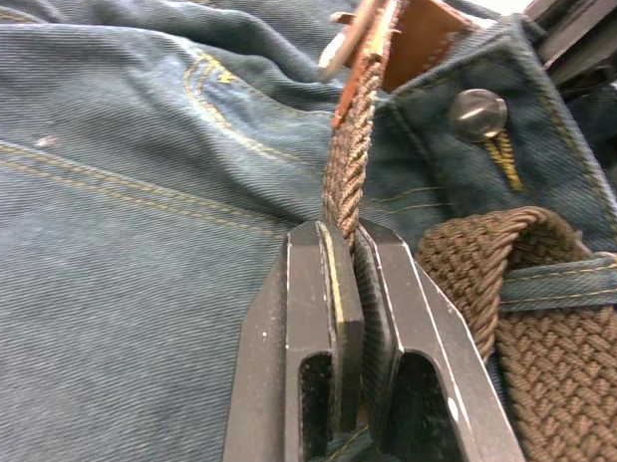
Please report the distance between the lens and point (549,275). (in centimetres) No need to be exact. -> About 10 cm
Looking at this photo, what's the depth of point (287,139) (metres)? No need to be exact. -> About 0.17 m
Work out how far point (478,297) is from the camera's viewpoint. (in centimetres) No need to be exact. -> About 10 cm
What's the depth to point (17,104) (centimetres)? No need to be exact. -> About 15 cm
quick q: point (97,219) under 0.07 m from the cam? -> No
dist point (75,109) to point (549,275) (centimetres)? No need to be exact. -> About 17 cm
